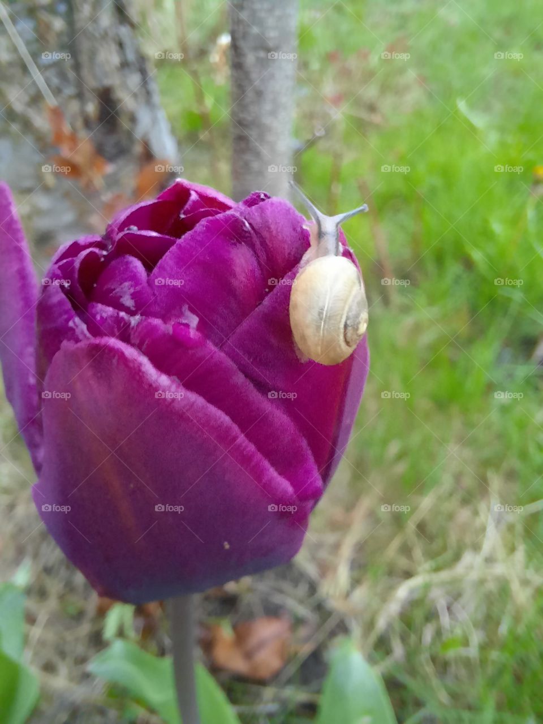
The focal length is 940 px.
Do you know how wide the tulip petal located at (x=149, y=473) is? 39 millimeters.
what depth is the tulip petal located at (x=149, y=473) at 128 millimeters.
